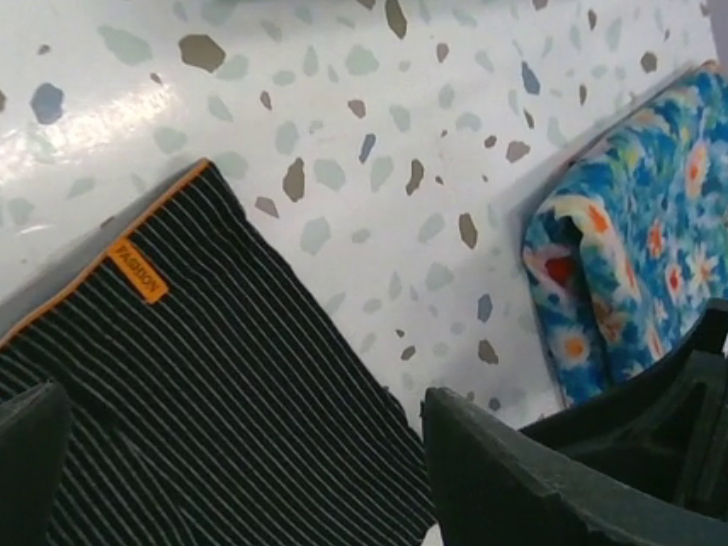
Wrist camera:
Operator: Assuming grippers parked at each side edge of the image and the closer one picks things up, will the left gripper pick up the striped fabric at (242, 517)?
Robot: Yes
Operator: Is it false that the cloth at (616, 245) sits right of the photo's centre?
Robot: No
